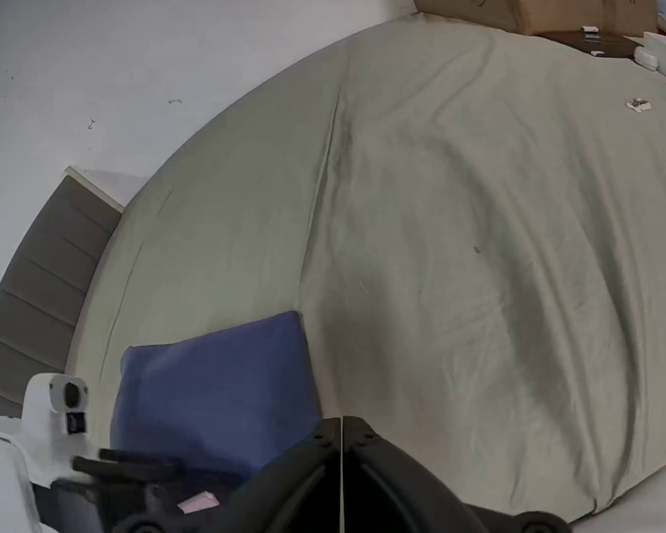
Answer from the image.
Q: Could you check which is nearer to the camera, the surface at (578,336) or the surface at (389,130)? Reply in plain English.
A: The surface at (578,336), by the look of it.
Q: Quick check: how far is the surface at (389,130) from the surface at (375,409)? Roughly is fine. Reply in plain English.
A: approx 285 mm
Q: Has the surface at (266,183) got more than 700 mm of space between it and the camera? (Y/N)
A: N
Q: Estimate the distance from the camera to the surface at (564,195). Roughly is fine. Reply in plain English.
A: Approximately 159 mm.
